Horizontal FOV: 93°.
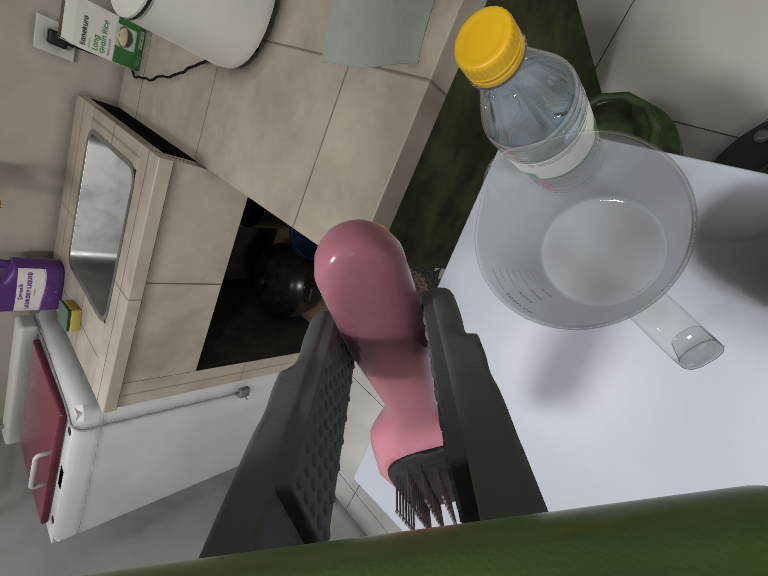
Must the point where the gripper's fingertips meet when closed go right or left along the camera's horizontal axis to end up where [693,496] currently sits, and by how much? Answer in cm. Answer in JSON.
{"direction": "right", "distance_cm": 3.3}

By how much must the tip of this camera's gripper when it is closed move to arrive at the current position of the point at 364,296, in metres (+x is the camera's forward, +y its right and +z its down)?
(-0.043, -0.007, -0.006)

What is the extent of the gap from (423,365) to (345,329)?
1.43 inches

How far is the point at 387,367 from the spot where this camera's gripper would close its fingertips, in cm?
2.7

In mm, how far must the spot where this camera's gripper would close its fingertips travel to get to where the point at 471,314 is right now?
284

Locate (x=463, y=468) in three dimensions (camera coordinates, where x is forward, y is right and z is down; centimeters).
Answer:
(6.5, 1.4, 3.2)

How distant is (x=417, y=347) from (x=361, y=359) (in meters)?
0.020

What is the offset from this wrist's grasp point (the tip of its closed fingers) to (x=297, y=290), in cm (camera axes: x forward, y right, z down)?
(129.1, -34.1, 0.2)

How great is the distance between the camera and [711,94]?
854mm

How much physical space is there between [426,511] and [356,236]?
199mm

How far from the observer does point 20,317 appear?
3.825ft

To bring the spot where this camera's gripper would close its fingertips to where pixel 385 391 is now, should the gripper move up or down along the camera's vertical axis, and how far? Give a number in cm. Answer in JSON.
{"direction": "down", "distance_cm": 3.2}

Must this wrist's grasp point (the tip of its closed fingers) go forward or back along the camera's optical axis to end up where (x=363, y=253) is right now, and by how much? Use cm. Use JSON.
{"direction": "back", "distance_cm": 5.2}

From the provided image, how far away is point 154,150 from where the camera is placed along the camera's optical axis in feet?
2.542

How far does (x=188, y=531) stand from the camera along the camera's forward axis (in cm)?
134.3

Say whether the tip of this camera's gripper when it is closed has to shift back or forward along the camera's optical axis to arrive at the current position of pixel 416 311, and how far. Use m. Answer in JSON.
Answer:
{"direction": "back", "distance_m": 0.031}

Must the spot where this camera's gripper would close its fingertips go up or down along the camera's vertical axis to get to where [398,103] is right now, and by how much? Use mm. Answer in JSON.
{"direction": "up", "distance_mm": 265}

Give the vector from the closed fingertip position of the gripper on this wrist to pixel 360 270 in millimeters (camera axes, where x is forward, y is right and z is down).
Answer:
(-49, -7, -13)

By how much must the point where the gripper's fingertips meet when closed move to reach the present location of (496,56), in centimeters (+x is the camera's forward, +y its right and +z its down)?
(3.1, 5.3, -12.0)

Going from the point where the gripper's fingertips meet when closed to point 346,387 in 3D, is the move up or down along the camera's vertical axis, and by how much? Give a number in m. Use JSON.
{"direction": "down", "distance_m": 0.024}
